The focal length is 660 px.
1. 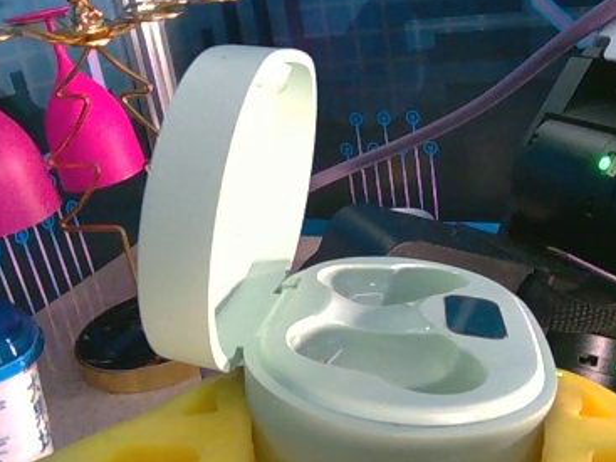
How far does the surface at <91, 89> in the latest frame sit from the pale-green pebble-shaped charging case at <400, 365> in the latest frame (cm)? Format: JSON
{"result_cm": 61.9}
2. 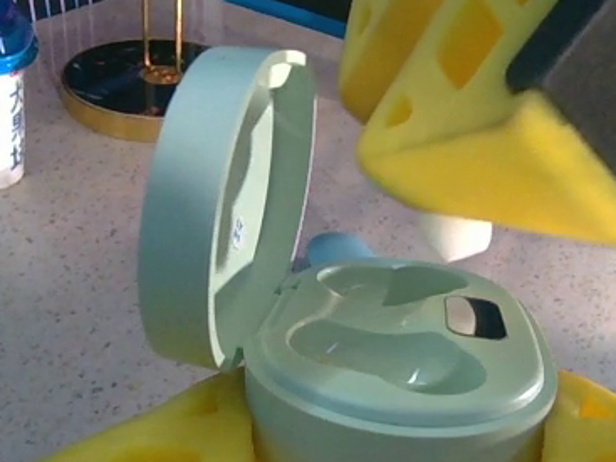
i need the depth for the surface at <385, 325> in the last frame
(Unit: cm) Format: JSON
{"result_cm": 8.5}
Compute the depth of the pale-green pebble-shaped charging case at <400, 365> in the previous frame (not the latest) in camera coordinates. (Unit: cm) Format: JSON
{"result_cm": 8.1}
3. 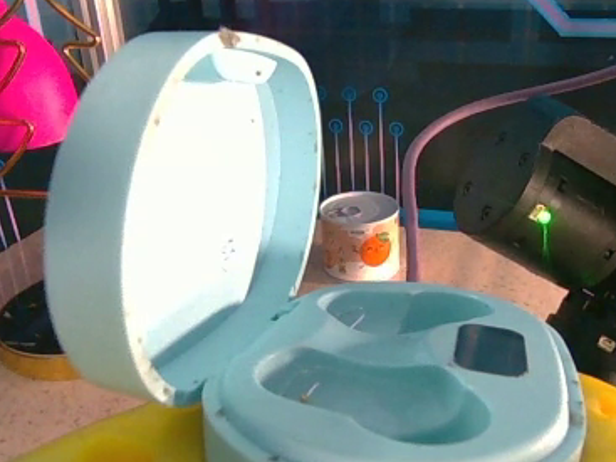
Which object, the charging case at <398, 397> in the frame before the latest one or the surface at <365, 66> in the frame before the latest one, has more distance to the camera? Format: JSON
{"result": "surface at <365, 66> in the frame before the latest one"}
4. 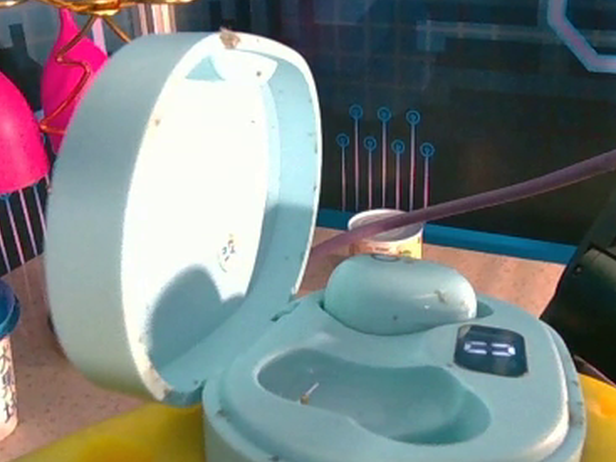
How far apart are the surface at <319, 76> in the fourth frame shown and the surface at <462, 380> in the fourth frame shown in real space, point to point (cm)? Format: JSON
{"result_cm": 75.2}
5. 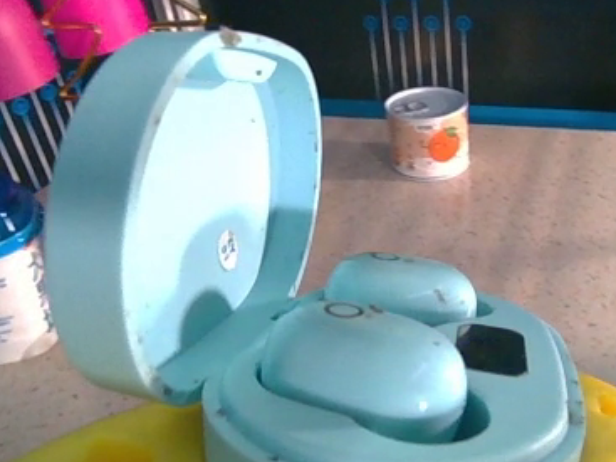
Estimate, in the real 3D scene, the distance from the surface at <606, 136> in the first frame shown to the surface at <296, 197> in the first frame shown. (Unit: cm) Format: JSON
{"result_cm": 12.9}
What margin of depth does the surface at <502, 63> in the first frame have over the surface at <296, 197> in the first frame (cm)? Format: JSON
{"result_cm": 57.7}
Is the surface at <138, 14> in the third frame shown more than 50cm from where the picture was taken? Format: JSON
{"result": true}
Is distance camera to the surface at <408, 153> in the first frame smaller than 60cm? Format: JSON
{"result": false}
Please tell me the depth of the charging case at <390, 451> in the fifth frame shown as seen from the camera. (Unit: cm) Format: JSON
{"result_cm": 5.8}
